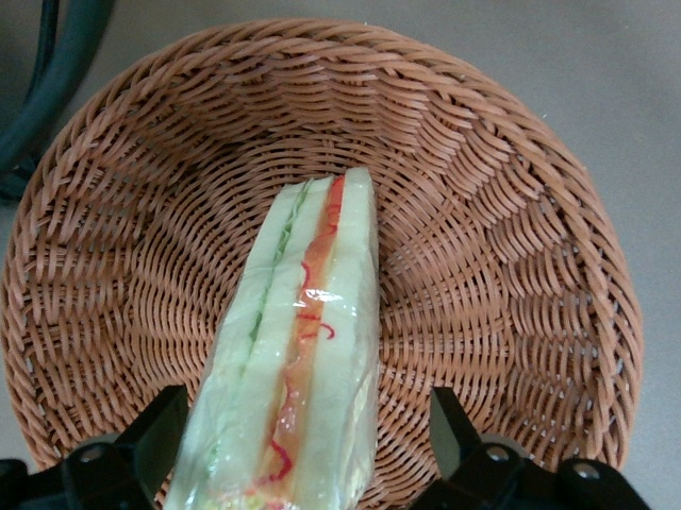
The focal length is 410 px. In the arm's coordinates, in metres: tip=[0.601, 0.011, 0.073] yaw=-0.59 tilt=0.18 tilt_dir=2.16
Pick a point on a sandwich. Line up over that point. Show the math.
Sandwich: pixel (303, 361)
Going straight down, the gripper lands at: (312, 392)
Gap right in the image ≈ 0.005 m (as if seen from straight overhead; perspective puts the point's pixel left of the landing spot)
Gap up in the image ≈ 0.023 m
Image right, in the arm's axes = (cos(yaw), sin(yaw)) = (cos(-0.59), sin(-0.59)) = (0.831, -0.556)
Image up, in the arm's axes = (-sin(yaw), cos(yaw)) = (0.556, 0.831)
Move = gap right × image right + gap up × image up = 0.005 × (0.831, -0.556) + 0.023 × (0.556, 0.831) = (0.017, 0.016) m
Target = tip + move = (0.601, 0.011) + (0.017, 0.016) = (0.618, 0.027) m
Distance to move = √(0.017² + 0.016²) = 0.023 m
Lined up before moving (within 0.02 m)? 0.023 ≥ 0.02, so no
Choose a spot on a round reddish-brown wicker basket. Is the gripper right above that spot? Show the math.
Round reddish-brown wicker basket: pixel (500, 267)
Going straight down, the gripper lands at: (312, 392)
Gap right in the image ≈ 0.083 m
Gap up in the image ≈ 0.043 m
Image right, in the arm's axes = (cos(yaw), sin(yaw)) = (cos(-0.59), sin(-0.59)) = (0.831, -0.556)
Image up, in the arm's axes = (-sin(yaw), cos(yaw)) = (0.556, 0.831)
Move = gap right × image right + gap up × image up = 0.083 × (0.831, -0.556) + 0.043 × (0.556, 0.831) = (0.093, -0.010) m
Target = tip + move = (0.601, 0.011) + (0.093, -0.010) = (0.694, 0.001) m
Distance to move = √(0.093² + (-0.010)²) = 0.094 m
Lined up (within 0.02 m)? 0.094 ≥ 0.02, so no
